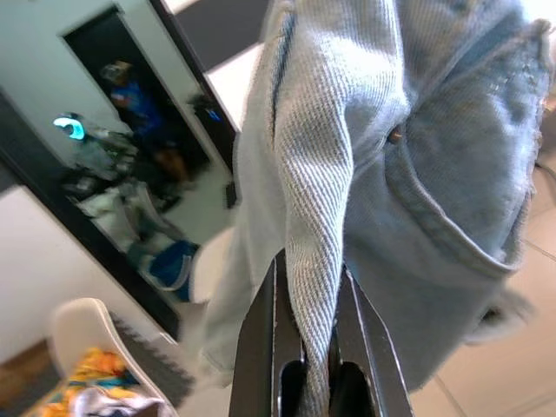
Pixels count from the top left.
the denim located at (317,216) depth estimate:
0.075 m
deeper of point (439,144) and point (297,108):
Point (439,144)
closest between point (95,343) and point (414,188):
Point (414,188)
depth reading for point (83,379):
0.794 m
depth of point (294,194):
0.077 m
